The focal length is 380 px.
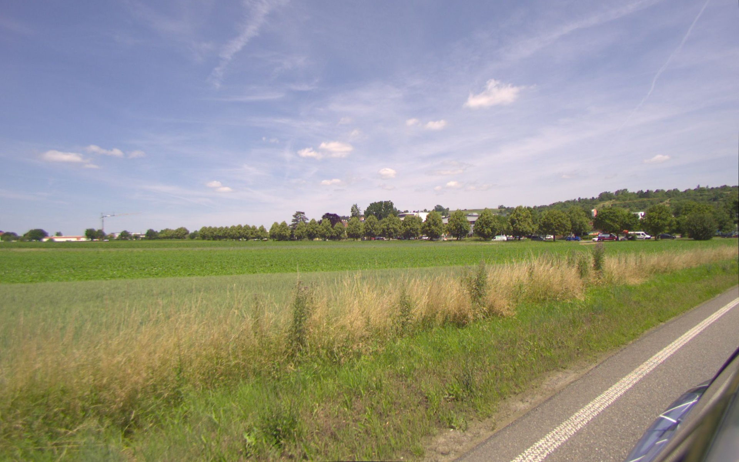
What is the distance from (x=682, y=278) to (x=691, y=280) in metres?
0.18

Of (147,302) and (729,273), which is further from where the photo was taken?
(729,273)

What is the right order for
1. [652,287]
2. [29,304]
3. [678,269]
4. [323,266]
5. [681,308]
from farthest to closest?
[323,266]
[678,269]
[29,304]
[652,287]
[681,308]

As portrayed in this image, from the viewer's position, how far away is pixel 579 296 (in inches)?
294

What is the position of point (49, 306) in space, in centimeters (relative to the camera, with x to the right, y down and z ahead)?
(-770, 188, 934)

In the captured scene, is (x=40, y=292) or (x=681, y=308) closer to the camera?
(x=681, y=308)

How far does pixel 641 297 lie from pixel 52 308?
13.1 metres

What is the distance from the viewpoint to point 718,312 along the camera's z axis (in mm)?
6792

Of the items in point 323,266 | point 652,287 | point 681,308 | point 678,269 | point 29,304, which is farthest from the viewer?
point 323,266

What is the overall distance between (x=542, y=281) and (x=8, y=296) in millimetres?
15076

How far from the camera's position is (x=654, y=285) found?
31.2 ft

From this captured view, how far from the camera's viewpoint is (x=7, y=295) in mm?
11812

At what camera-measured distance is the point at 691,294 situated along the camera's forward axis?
332 inches

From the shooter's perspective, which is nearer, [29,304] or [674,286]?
[674,286]

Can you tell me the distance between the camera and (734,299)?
8.11 meters

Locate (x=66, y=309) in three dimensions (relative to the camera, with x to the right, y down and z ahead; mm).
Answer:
(-6879, 1846, 8822)

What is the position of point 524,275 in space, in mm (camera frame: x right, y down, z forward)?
(3619, 1056, 8643)

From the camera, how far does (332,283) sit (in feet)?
48.0

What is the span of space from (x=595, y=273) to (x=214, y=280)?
13759 mm

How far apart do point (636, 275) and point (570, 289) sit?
14.0ft

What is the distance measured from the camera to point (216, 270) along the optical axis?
913 inches

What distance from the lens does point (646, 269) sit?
466 inches

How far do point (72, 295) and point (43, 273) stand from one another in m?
10.5
